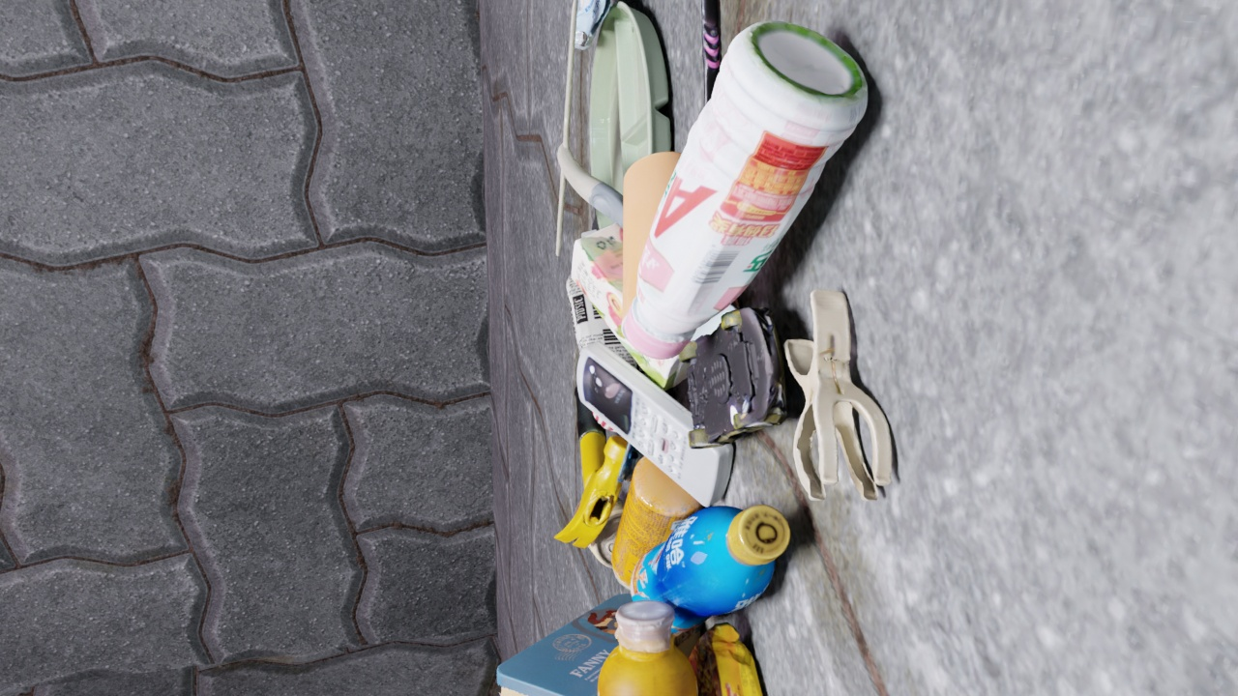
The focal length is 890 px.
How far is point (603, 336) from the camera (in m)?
0.729
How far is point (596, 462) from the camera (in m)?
0.896
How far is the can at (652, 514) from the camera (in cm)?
71.4
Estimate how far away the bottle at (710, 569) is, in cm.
57.2
